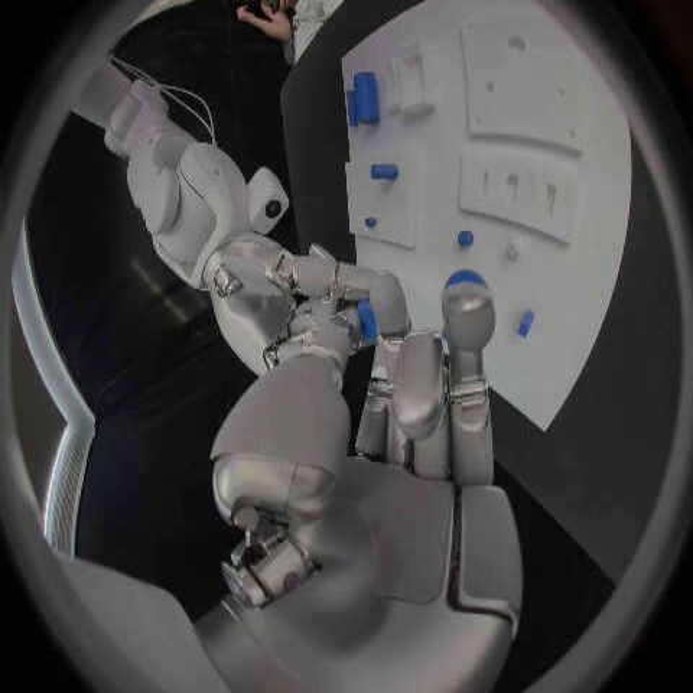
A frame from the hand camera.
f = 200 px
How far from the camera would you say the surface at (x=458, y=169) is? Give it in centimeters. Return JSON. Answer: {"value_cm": 15.7}
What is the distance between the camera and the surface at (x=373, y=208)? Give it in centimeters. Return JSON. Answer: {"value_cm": 26.9}
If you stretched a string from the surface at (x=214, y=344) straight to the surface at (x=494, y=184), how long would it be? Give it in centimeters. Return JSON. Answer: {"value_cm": 113.0}
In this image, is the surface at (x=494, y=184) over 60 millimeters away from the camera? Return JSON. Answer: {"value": true}
